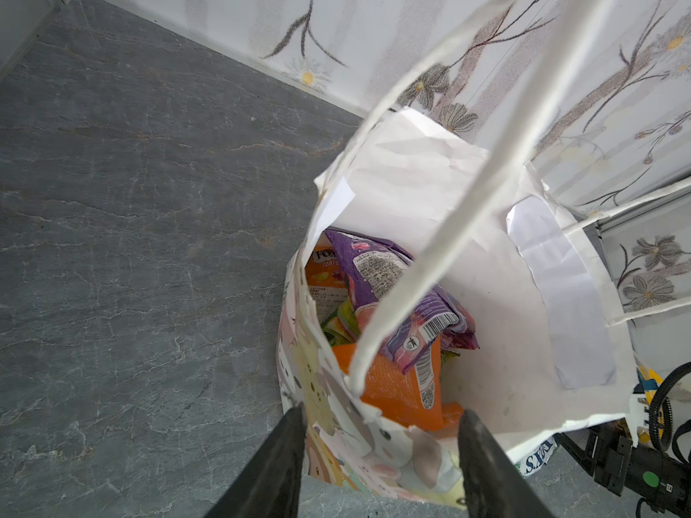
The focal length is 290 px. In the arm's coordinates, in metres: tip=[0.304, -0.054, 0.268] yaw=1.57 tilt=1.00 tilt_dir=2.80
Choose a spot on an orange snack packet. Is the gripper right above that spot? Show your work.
Orange snack packet: at (406, 396)
Spot straight below the gripper: (378, 423)
Offset right in the picture: about 0.068 m
Offset up in the picture: about 0.010 m
Picture right, in the arm's axes = (cos(yaw), sin(yaw)) = (cos(1.57), sin(1.57)) = (0.001, 1.000)
Picture up, in the arm's axes = (-sin(yaw), cos(yaw)) = (-1.000, 0.001)
Move = offset right * picture right + offset up * picture up = 0.068 * (0.001, 1.000) + 0.010 * (-1.000, 0.001) = (-0.010, 0.068) m
Goal = tip + move = (0.304, -0.054) + (-0.010, 0.068) = (0.294, 0.014) m
Length of the move = sqrt((-0.010)^2 + 0.068^2) = 0.069 m
Lined up (within 0.02 m)? 0.069 >= 0.02, so no
